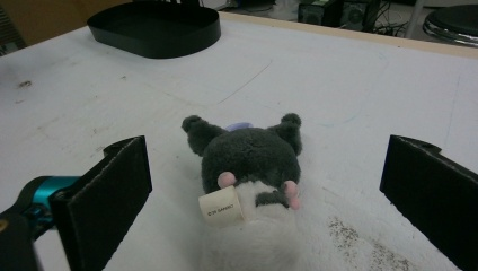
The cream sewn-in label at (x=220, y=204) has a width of 1.7 centimeters.
